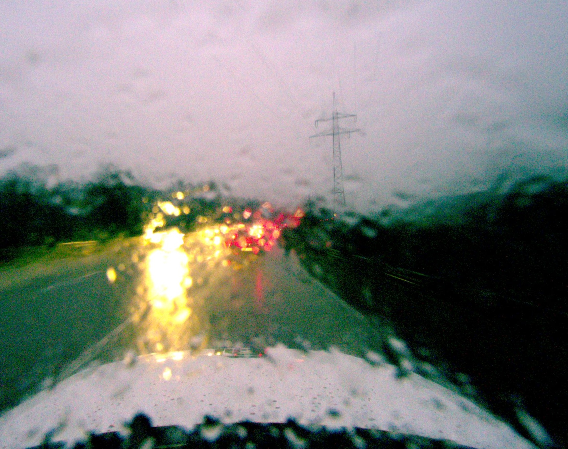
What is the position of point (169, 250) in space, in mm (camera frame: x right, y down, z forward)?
(-9253, 2034, 25044)

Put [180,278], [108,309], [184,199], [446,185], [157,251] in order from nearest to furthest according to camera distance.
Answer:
[108,309], [180,278], [446,185], [157,251], [184,199]

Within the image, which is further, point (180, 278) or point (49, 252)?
point (49, 252)

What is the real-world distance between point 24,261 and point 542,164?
63.3 feet

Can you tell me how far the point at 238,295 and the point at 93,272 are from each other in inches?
245

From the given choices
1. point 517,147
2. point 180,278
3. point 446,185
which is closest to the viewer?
point 180,278

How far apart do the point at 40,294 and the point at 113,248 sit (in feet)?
53.2

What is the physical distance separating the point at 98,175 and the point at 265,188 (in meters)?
24.9

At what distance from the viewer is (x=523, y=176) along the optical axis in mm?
10407

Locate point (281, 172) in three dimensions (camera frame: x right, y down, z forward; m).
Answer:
(-0.26, -3.20, 20.28)

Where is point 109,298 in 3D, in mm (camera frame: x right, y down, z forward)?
(-3747, 1566, 6495)

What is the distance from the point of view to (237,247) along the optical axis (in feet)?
45.1

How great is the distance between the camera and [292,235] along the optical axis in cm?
2055

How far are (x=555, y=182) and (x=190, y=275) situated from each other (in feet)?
31.0

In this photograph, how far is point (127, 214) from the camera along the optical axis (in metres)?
36.5

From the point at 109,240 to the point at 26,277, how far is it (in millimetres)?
14813

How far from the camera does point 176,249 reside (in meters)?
25.3

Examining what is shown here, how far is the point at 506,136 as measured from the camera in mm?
10743

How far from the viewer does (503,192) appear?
11.7 m

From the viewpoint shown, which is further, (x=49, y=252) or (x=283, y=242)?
(x=283, y=242)

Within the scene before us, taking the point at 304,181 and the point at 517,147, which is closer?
the point at 517,147

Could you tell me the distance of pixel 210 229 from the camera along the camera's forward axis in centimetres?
4926

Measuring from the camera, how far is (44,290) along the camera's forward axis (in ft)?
24.3
